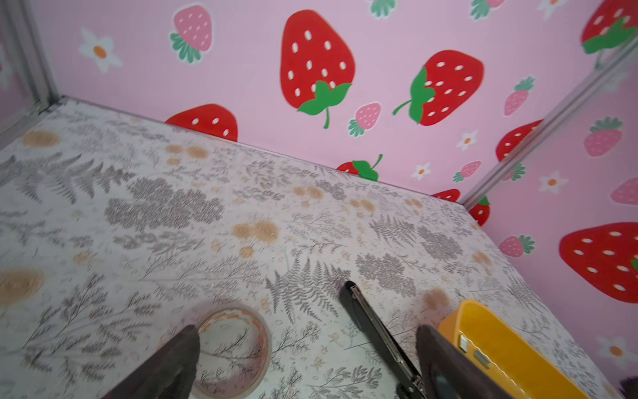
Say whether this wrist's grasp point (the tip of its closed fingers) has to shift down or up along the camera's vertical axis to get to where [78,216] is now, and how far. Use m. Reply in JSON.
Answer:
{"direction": "up", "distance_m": 0.042}

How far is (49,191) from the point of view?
0.299 metres

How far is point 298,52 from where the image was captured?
1.523 ft

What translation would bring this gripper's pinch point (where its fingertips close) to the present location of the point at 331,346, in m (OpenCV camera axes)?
(0.030, 0.124, 0.209)

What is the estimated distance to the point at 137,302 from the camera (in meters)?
0.253

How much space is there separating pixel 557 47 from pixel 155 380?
2.932 ft

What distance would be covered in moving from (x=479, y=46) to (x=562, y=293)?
635 millimetres

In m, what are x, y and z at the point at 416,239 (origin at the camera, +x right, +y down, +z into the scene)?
(0.263, 0.072, 0.551)

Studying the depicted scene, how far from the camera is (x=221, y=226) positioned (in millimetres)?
363

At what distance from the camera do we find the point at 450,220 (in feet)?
2.285

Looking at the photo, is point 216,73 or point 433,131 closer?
point 216,73

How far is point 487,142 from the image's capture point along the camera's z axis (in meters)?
0.698

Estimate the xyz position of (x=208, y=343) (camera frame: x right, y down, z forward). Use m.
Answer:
(-0.115, 0.143, 0.253)

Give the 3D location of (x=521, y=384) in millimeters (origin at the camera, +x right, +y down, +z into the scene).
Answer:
(348, 269, 365)

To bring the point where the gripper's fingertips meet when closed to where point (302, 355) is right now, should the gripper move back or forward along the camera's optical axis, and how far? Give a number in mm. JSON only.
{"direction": "forward", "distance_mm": 188}

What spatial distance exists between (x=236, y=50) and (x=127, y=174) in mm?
297

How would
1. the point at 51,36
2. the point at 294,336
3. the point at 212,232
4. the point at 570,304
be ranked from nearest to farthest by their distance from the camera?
the point at 294,336 → the point at 212,232 → the point at 51,36 → the point at 570,304

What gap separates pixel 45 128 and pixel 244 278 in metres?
0.399

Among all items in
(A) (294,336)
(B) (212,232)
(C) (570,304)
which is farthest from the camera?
(C) (570,304)

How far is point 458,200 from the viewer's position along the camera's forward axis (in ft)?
2.831

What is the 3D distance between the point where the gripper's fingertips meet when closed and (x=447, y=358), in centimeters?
5.1

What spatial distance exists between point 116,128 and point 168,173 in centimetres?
14.2

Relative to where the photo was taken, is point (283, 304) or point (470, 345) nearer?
point (283, 304)

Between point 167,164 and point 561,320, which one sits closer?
point 167,164

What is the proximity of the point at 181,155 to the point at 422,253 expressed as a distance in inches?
21.95

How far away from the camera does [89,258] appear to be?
0.264 meters

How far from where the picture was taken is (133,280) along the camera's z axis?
0.875ft
